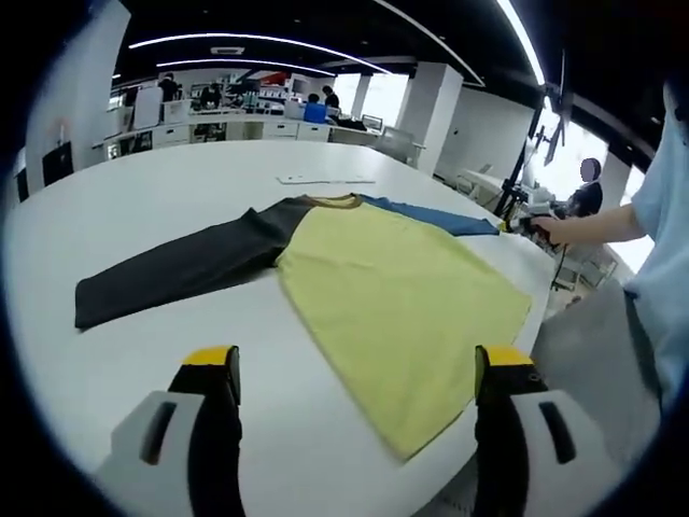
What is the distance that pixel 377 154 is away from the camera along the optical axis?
1.154 metres

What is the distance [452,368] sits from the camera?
0.653 ft

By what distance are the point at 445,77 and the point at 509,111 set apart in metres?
1.619

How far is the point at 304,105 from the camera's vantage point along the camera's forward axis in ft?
7.813

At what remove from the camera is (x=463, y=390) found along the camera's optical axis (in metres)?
0.178

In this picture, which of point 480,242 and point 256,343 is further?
point 480,242

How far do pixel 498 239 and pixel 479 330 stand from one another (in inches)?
16.63

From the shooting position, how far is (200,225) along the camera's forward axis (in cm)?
29.5

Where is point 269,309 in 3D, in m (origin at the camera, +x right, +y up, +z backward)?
(-0.087, -0.058, -0.215)

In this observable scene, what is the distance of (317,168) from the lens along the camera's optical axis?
0.656 metres

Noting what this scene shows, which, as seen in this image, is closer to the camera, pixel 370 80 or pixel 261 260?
pixel 261 260

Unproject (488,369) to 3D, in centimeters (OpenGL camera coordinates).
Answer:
(5.7, -5.0, -7.6)

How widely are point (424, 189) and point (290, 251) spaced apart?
0.627 metres

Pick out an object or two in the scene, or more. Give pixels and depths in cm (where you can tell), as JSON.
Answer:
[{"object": "white table", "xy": [129, 215]}, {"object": "thin flat white strip", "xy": [323, 178], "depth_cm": 58.6}]

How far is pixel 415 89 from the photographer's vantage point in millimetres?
3723

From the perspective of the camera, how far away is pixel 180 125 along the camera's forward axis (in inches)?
53.54

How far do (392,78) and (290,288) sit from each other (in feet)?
21.444

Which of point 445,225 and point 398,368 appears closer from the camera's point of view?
point 398,368
